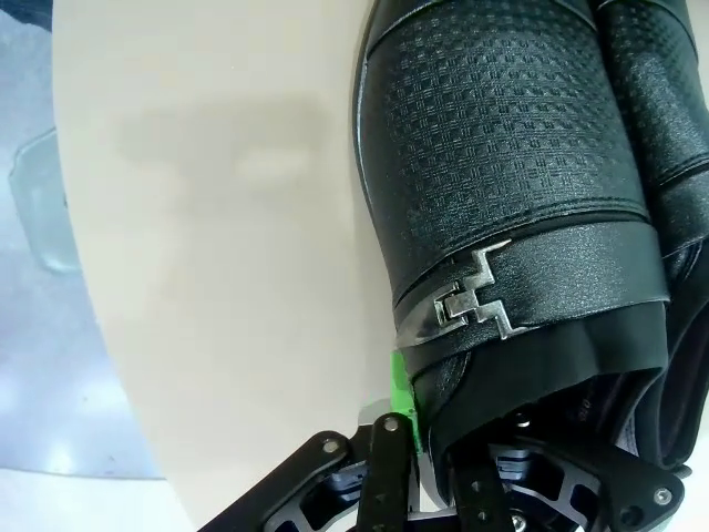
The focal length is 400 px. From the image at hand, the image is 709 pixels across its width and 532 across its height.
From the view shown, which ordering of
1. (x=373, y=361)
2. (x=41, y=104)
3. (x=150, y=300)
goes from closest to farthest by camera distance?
(x=150, y=300), (x=373, y=361), (x=41, y=104)

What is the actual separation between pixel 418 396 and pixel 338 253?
0.235 feet

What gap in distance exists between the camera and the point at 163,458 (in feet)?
0.613

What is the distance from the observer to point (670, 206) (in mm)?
106

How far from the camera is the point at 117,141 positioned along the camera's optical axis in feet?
0.430

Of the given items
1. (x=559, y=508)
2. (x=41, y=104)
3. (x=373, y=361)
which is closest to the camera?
(x=559, y=508)

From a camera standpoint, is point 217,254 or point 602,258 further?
point 217,254

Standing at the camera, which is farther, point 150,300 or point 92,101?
point 150,300

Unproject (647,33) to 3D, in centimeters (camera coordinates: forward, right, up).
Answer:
(10.7, 11.5, 9.4)

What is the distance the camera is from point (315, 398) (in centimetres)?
18.9

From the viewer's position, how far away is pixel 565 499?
0.082 metres

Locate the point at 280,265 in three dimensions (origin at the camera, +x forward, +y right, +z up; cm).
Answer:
(16.2, -3.1, 0.3)

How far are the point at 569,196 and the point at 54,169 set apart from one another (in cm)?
73.1

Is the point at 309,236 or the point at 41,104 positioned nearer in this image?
the point at 309,236

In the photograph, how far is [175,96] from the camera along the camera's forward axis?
0.428 ft

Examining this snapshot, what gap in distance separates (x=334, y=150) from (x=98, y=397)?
4.601 ft

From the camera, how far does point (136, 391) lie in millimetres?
170

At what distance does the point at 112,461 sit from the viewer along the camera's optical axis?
1.249 m

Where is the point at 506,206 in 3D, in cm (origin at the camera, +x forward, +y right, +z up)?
(9.8, 3.9, 1.7)

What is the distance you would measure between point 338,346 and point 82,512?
80.08 inches

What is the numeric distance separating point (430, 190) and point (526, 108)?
0.120 ft

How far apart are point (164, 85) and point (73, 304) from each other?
119.0 cm

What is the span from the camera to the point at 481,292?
0.321 ft
